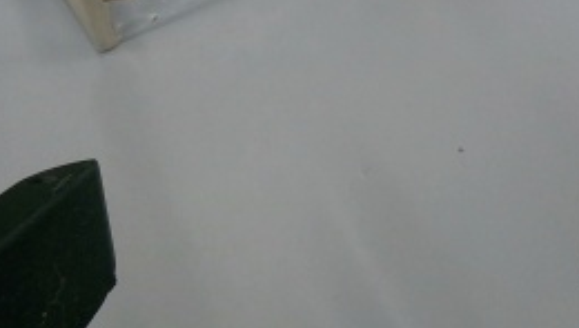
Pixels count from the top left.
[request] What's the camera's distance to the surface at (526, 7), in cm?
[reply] It's roughly 26.0 centimetres from the lens.
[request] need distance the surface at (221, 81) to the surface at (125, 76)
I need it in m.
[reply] Roughly 0.051 metres.
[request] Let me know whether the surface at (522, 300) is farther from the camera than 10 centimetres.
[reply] Yes.
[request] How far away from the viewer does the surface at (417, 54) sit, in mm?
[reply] It's about 252 millimetres away.
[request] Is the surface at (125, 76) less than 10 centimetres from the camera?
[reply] No.
